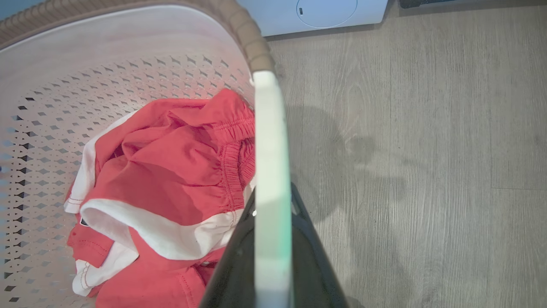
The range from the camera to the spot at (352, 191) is 43 centimeters.
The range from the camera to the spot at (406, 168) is 41 centimeters.
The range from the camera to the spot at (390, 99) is 44 centimeters.
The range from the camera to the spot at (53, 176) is 20 centimeters.
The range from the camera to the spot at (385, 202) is 42 centimeters.
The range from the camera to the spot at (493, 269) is 35 centimeters.
